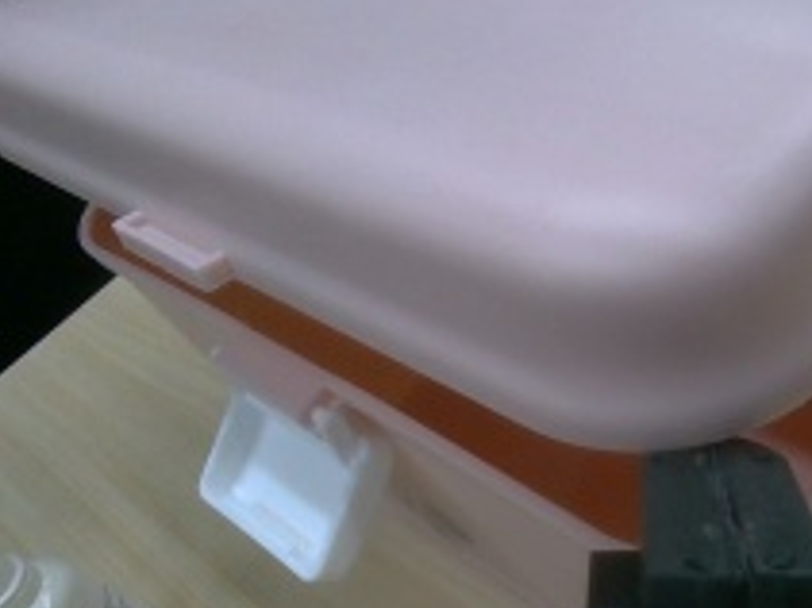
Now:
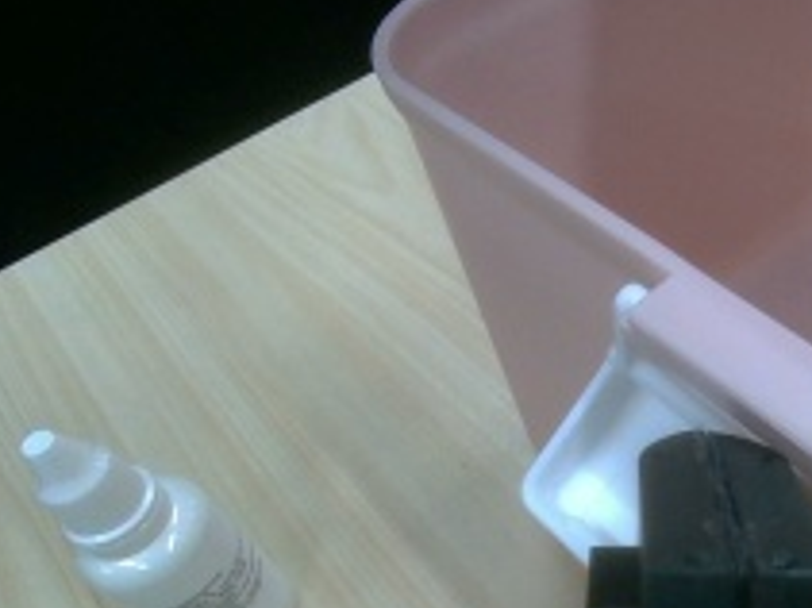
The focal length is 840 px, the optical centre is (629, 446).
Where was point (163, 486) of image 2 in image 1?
[33, 565]
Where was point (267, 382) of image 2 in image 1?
[137, 479]
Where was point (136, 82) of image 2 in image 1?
[8, 262]
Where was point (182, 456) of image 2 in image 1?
[79, 551]
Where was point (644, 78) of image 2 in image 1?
hidden
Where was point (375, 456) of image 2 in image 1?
hidden
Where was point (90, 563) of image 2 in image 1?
out of view
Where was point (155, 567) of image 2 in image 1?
out of view
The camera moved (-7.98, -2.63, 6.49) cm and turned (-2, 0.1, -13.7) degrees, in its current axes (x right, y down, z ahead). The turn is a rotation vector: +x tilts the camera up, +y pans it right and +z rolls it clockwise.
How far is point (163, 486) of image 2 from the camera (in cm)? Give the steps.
Same point in image 1: (33, 565)
Lens distortion: small
Corrected for the turn = (33, 565) rotated by (2, -0.1, 13.7) degrees = (24, 391)
Parallax in x = 24 - 163 = -139 px
Pixels from centre = 24 - 629 = -605 px
Depth = (focal length × move right - pixels from centre × move ahead) / parallax = (840 × (-7.98) - (-605) × 6.49) / (-139) = (-6703.2 - (-3926.45)) / (-139) = -2776.75 / (-139) = 20.0 cm
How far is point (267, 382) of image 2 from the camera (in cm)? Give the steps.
Same point in image 1: (137, 479)
Lens distortion: small
Corrected for the turn = (137, 479) rotated by (2, -0.1, 13.7) degrees = (144, 332)
Parallax in x = 144 - 267 = -123 px
Pixels from centre = 144 - 629 = -485 px
Depth = (focal length × move right - pixels from centre × move ahead) / parallax = (840 × (-7.98) - (-485) × 6.49) / (-123) = (-6703.2 - (-3147.65)) / (-123) = -3555.55 / (-123) = 28.9 cm
